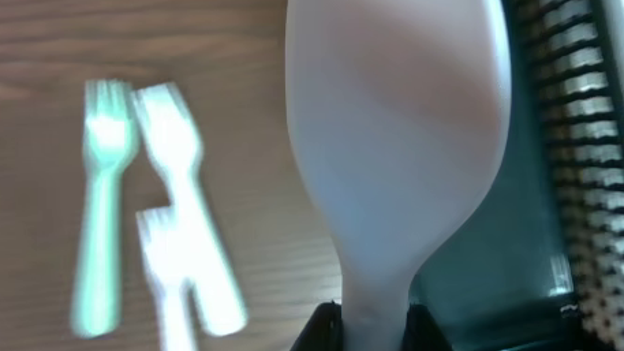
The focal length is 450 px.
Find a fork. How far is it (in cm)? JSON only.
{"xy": [111, 129], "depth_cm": 27.3}
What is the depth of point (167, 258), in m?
0.279
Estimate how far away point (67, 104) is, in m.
0.274
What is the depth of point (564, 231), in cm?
28.3
